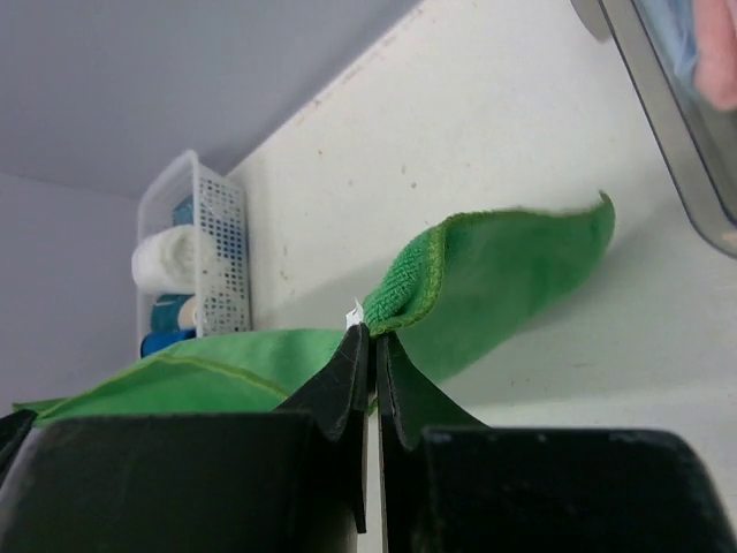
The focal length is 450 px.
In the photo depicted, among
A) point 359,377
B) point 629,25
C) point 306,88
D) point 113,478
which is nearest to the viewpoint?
point 113,478

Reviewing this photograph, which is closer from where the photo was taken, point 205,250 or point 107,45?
point 107,45

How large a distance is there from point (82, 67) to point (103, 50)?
0.145 ft

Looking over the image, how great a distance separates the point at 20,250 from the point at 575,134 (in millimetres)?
831

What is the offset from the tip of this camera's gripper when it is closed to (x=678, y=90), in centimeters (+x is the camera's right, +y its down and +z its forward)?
(17.7, -13.0, 11.1)

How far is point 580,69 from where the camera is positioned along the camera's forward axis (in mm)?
376

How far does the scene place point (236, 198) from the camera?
0.742 m

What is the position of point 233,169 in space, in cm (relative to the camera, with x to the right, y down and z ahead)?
(-26.5, -20.9, 82.8)

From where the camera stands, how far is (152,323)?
2.488 ft

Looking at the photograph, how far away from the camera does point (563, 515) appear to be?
0.098 ft

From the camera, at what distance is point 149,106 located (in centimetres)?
63.4

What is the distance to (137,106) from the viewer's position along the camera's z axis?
0.631 metres

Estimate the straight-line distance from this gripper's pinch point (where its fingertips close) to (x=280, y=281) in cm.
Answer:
55.0

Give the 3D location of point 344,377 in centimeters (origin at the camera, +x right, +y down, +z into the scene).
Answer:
(-0.7, 2.0, 9.8)

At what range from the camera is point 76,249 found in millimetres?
789

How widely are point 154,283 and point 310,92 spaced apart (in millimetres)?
373

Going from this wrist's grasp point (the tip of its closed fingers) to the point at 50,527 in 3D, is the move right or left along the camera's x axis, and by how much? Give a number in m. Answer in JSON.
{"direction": "left", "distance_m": 0.020}

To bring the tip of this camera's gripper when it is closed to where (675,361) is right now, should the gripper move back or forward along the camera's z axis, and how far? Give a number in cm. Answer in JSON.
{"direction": "forward", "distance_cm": 16.4}

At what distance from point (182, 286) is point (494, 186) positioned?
48.1 centimetres

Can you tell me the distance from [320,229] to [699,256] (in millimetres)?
433

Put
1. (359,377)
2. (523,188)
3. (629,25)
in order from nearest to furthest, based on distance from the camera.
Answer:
(359,377) < (629,25) < (523,188)

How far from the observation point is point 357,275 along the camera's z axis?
0.557 meters

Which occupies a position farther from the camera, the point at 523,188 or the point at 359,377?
the point at 523,188

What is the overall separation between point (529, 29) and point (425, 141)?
0.143 m

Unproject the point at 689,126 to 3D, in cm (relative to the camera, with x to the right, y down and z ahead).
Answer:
(17.1, -8.7, 24.6)

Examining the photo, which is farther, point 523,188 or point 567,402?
point 523,188

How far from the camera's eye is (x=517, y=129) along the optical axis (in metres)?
0.415
